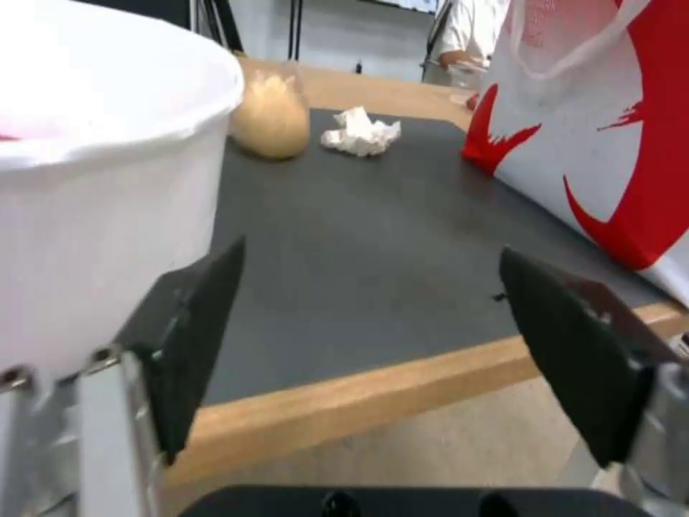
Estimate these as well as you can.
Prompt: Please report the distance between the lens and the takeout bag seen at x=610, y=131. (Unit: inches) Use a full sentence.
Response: From where the picture was taken, the takeout bag seen at x=610, y=131 is about 12.1 in away.

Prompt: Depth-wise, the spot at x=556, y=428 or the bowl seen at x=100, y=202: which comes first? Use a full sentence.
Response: Checking the spot at x=556, y=428 against the bowl seen at x=100, y=202, the one with less depth is the bowl seen at x=100, y=202.

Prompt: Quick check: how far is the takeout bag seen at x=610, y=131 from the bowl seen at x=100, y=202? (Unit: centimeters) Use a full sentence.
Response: As the crow flies, the takeout bag seen at x=610, y=131 to the bowl seen at x=100, y=202 is 37.8 cm.

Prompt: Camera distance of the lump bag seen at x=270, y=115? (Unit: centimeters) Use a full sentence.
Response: The depth of the lump bag seen at x=270, y=115 is 34.0 cm.

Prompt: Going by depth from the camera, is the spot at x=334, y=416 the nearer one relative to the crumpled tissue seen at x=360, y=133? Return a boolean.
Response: True

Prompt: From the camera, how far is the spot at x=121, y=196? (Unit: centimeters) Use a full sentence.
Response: The camera sees the spot at x=121, y=196 at a depth of 12.9 cm.

